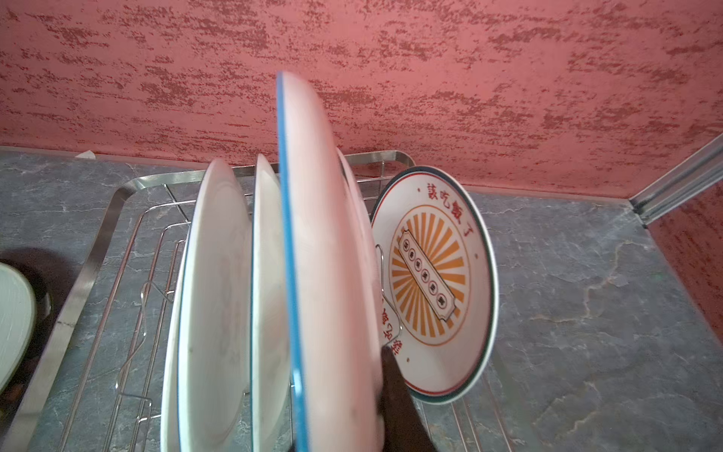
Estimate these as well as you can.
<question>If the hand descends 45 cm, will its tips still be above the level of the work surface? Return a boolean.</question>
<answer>False</answer>
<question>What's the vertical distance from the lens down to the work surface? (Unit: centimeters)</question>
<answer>About 31.1 cm</answer>
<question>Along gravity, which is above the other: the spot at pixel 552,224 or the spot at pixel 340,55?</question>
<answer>The spot at pixel 340,55</answer>
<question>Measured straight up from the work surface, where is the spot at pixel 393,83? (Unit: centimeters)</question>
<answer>About 14.4 cm</answer>
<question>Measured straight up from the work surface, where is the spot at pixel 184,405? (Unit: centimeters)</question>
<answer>About 18.4 cm</answer>
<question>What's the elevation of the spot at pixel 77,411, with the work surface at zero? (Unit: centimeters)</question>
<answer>About 0.0 cm</answer>
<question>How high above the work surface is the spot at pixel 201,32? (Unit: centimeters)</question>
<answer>About 18.1 cm</answer>
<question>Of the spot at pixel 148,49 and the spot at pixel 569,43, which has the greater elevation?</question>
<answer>The spot at pixel 569,43</answer>
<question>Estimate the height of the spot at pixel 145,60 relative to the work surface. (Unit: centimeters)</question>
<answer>About 14.5 cm</answer>
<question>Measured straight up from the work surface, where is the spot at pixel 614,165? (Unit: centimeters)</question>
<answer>About 4.7 cm</answer>
